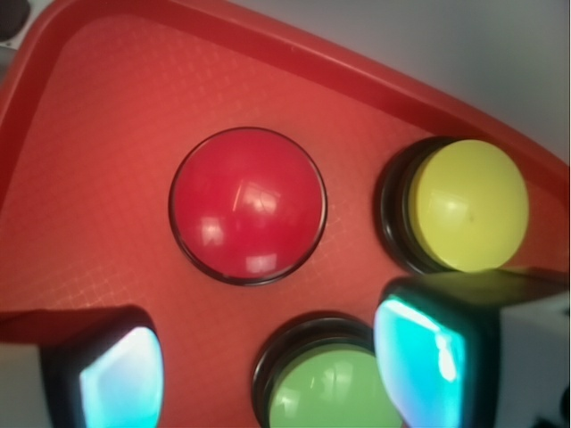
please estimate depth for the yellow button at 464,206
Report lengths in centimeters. 14.4
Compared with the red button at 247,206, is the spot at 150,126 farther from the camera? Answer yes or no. Yes
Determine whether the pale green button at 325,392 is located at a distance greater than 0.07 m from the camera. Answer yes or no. Yes
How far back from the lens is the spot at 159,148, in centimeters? 16.9
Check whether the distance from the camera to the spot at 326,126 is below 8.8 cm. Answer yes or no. No
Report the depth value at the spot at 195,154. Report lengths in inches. 5.5
